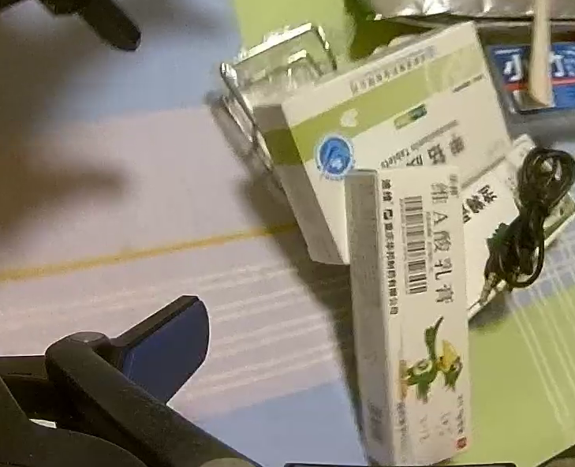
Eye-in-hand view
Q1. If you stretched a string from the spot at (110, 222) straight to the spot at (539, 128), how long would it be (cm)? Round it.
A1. 25 cm

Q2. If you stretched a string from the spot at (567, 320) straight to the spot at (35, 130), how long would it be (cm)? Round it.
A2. 28 cm

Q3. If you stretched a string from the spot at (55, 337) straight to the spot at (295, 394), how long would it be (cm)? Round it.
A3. 10 cm

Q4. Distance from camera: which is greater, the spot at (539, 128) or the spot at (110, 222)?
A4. the spot at (539, 128)

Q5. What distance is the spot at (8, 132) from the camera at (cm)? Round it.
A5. 25 cm

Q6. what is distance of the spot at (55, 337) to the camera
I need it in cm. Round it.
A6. 22 cm

